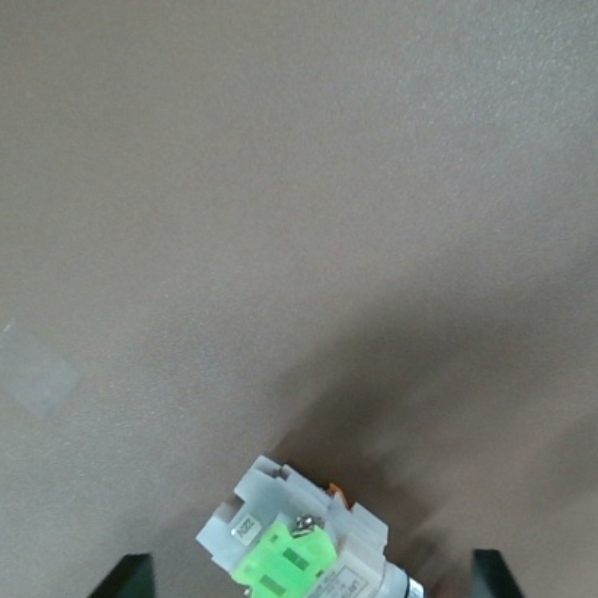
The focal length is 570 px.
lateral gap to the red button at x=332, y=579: 5 mm right
